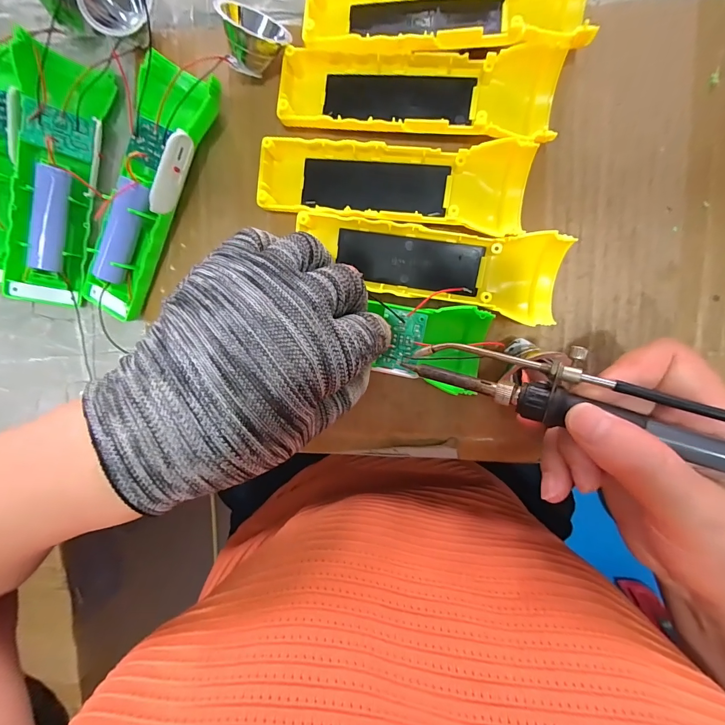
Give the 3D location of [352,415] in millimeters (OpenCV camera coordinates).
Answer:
(-7, 37, 260)

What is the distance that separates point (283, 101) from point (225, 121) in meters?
0.050

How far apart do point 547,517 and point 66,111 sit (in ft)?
1.757

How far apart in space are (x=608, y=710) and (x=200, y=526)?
1.758 feet

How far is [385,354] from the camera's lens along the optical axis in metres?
0.228

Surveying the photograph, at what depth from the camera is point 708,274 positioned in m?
0.232

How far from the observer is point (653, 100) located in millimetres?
226

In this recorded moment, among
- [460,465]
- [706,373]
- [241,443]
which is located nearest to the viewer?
[241,443]

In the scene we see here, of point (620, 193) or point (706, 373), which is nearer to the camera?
point (706, 373)

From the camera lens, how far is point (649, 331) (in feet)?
0.783

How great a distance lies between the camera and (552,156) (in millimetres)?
234

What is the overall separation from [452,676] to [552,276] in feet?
0.715

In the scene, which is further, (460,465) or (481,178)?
(460,465)

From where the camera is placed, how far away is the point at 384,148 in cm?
22.3

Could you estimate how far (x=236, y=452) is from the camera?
5.70 inches

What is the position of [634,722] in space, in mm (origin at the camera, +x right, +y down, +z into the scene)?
(111, 147, 152)

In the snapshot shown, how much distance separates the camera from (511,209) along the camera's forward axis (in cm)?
23.3

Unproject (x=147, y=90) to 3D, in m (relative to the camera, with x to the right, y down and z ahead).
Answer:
(-0.131, -0.166, 0.228)

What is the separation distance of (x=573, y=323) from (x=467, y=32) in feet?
0.593

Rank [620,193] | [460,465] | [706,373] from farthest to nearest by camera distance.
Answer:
[460,465] → [620,193] → [706,373]

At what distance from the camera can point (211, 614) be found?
190 mm

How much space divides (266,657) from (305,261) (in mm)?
178

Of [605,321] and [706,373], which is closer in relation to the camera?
[706,373]
